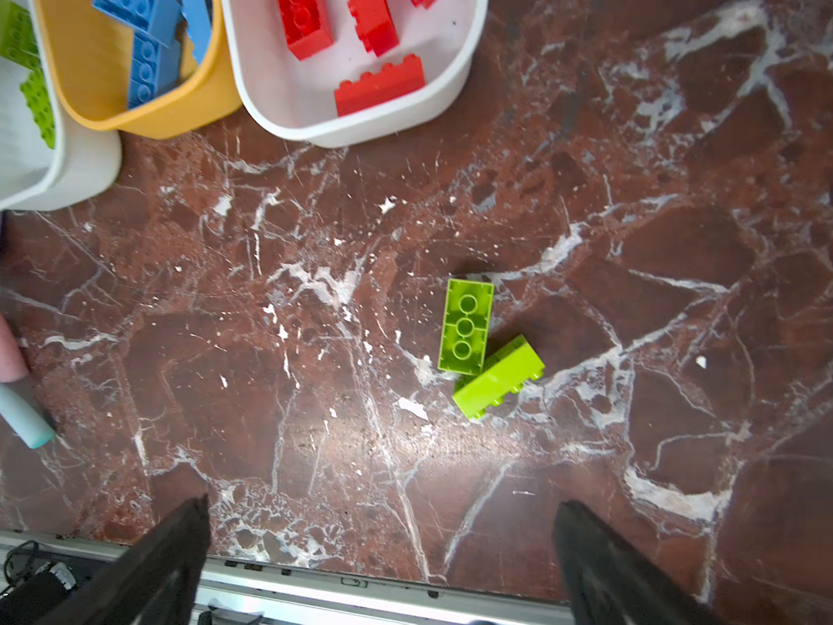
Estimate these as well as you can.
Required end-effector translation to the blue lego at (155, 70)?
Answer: Shift 186 millimeters to the left, 127 millimeters up and 301 millimeters forward.
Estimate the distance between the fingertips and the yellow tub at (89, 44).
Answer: 427 millimeters away.
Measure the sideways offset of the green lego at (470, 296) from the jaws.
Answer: It's 70 millimeters to the right.
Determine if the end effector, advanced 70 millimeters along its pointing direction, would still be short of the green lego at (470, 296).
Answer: yep
